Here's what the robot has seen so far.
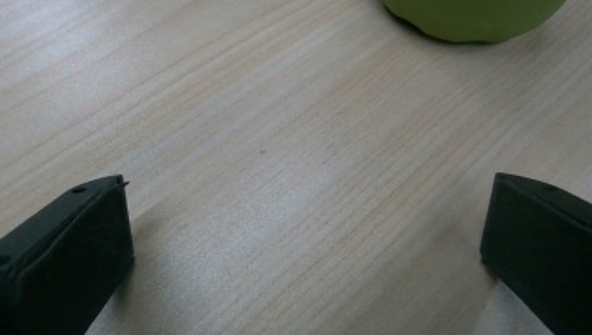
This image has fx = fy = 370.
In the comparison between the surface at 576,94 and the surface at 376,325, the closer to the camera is the surface at 376,325.
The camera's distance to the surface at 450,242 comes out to 10.1 cm.
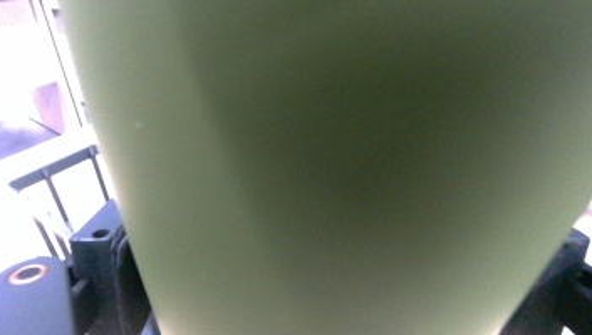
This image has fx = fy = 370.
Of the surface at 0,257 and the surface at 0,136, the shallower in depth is the surface at 0,257.
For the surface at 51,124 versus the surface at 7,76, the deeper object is the surface at 51,124.
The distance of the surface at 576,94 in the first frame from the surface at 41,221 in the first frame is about 15.7 cm.
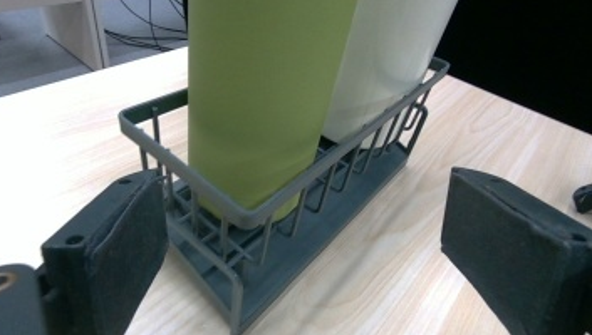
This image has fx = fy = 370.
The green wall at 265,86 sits 14.3 cm from the camera.
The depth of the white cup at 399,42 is 22.0 cm.
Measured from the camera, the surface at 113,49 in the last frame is 180.2 cm away.
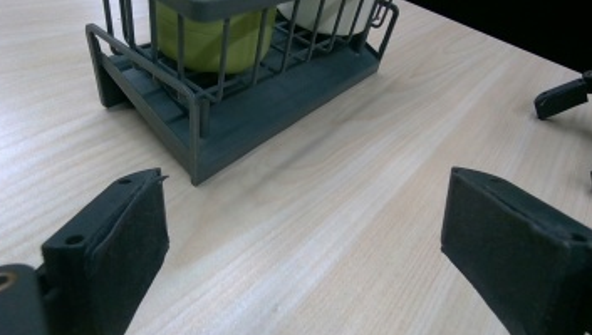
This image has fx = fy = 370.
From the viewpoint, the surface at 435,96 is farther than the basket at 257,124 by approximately 11.1 cm.
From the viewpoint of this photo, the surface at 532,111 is 36.4 cm away.
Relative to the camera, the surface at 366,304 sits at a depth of 17.7 cm.
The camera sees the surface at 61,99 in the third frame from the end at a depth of 155.6 cm.
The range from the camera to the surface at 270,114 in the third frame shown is 15.2 cm.
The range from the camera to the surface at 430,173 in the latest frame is 26.0 cm.
